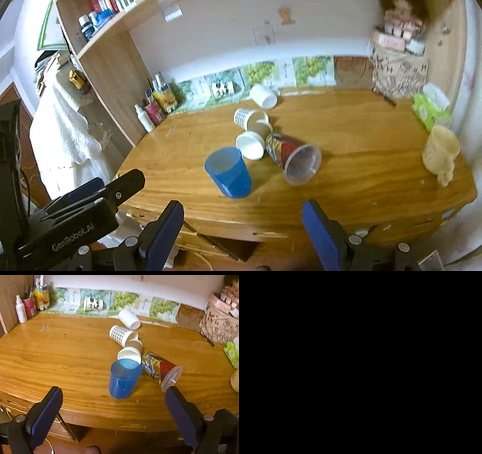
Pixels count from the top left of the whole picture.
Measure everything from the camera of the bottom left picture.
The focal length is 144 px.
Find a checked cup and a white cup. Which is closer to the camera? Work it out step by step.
Checked cup: pixel (121, 334), depth ~ 47.6 cm
White cup: pixel (129, 319), depth ~ 57.2 cm
Comparison: 47.6 < 57.2
Answer: checked cup
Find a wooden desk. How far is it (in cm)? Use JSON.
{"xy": [65, 356], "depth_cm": 45.2}
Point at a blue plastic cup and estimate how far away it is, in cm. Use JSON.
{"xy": [124, 378], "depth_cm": 30.1}
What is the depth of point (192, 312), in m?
0.682
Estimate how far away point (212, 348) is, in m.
0.578
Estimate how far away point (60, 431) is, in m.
0.569
